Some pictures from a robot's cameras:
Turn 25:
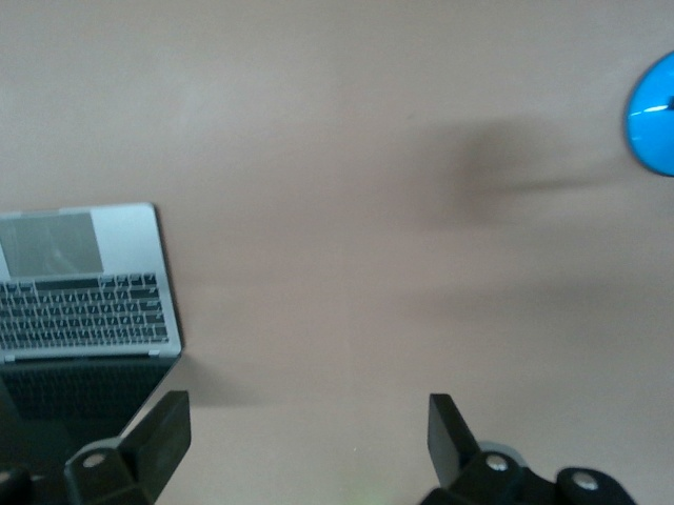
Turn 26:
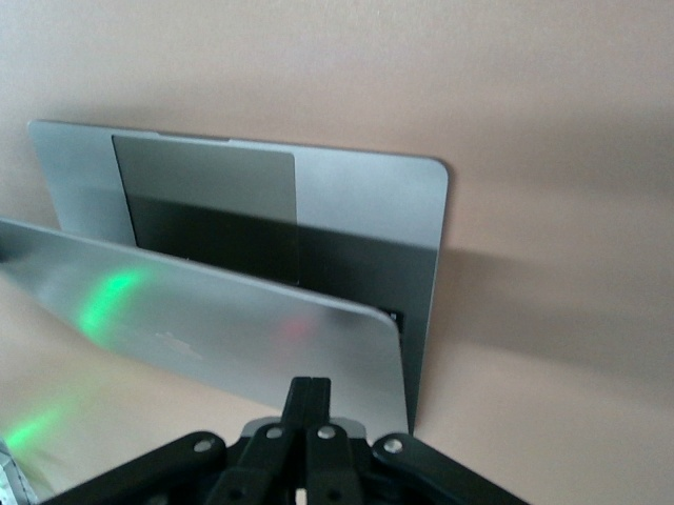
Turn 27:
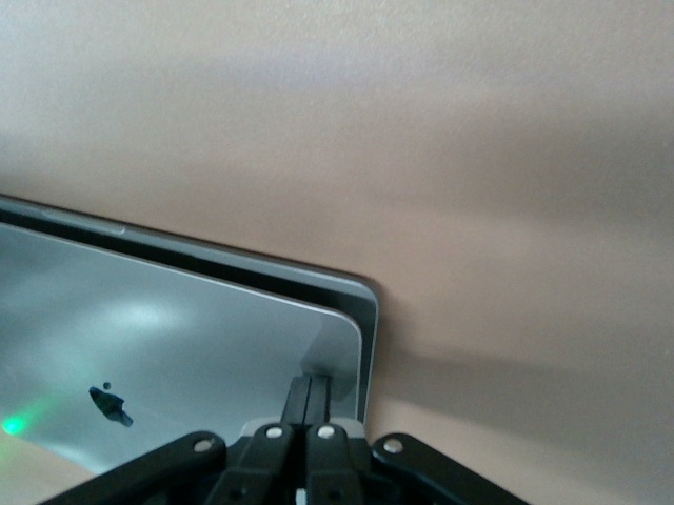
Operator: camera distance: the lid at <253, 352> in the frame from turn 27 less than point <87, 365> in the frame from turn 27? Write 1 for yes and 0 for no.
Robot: 1
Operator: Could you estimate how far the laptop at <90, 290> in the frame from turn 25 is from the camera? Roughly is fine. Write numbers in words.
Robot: fifty-five centimetres
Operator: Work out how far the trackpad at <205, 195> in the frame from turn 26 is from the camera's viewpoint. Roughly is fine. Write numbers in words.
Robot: twenty-six centimetres
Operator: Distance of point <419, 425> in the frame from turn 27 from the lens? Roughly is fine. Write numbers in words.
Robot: eighteen centimetres
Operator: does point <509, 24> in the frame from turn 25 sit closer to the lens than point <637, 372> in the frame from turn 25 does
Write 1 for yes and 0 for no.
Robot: 1
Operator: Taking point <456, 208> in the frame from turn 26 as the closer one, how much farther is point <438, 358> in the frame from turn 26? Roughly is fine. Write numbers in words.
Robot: five centimetres
